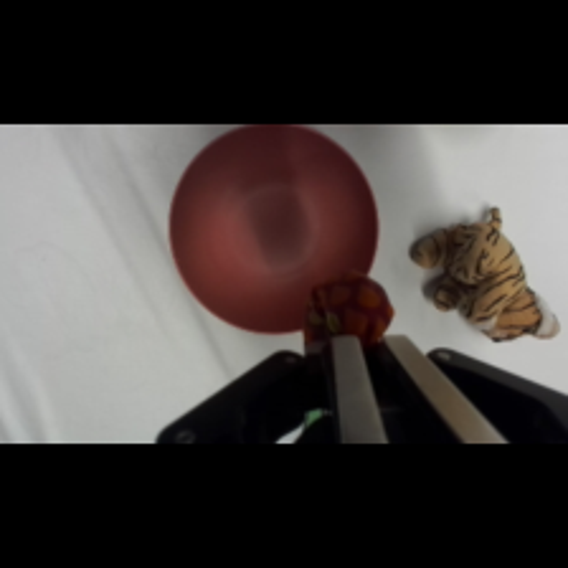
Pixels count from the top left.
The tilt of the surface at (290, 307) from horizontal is 64 deg.
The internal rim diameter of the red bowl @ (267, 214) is 16 cm.
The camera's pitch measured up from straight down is 13 deg.
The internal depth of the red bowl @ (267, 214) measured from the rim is 5 cm.
